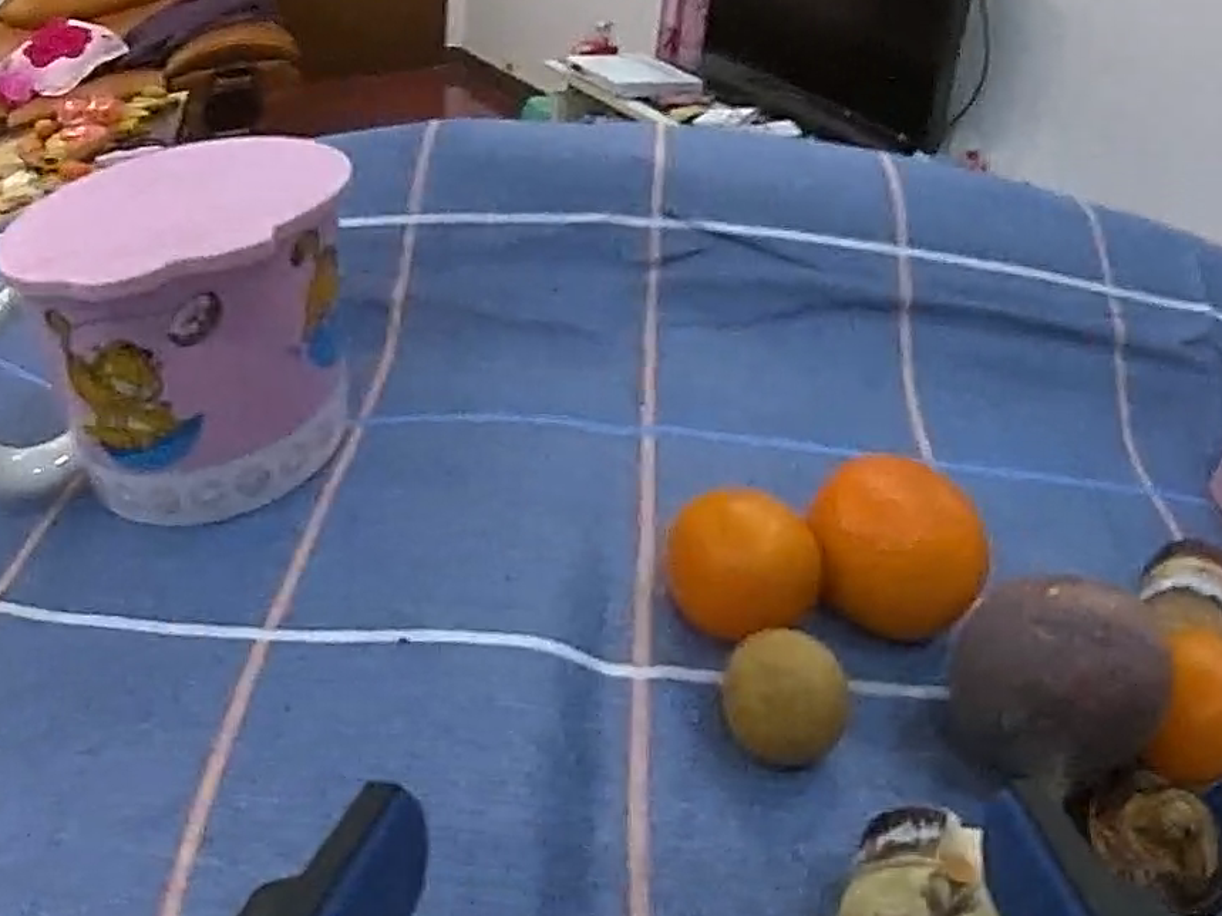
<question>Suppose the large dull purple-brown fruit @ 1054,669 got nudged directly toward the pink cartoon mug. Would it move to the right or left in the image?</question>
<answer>left</answer>
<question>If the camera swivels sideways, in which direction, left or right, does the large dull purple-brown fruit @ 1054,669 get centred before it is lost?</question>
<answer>right</answer>
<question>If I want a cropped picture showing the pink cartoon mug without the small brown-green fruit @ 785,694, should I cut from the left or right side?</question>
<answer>right</answer>
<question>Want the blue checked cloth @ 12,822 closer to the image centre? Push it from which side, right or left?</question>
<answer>left</answer>
